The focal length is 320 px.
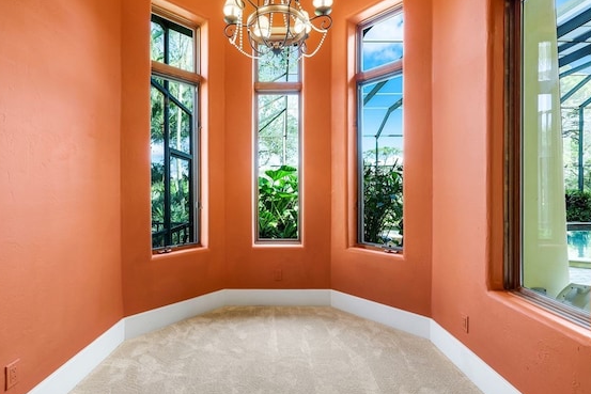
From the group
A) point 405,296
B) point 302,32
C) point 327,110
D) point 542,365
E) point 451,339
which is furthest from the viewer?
point 327,110

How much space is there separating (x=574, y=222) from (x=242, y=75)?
3078 millimetres

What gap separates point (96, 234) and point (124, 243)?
36cm

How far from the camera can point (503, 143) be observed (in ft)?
7.06

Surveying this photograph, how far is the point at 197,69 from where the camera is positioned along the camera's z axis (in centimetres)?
343

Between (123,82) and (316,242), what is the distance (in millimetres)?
2443

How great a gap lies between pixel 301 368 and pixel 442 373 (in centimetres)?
99

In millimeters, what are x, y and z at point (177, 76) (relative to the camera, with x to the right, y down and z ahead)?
(-1186, -1217, 3188)

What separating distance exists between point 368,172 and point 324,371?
196cm

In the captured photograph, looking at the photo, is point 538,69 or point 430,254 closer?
point 538,69

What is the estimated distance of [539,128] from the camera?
80.3 inches

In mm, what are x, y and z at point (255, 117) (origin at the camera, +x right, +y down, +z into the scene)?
(-459, -912, 3695)

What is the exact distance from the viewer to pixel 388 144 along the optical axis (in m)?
3.32

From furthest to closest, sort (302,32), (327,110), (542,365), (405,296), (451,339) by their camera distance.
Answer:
(327,110)
(405,296)
(451,339)
(302,32)
(542,365)

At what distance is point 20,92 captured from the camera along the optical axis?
1.71 m

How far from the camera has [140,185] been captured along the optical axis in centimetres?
280

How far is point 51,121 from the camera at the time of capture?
1946mm

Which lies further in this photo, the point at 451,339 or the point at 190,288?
the point at 190,288

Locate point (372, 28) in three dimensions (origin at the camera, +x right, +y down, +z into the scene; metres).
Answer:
(0.81, -1.80, 3.45)

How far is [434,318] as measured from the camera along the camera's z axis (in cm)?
284

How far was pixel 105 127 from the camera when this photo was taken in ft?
8.15

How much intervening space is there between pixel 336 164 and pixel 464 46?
158 cm

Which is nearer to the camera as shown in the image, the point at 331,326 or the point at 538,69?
the point at 538,69
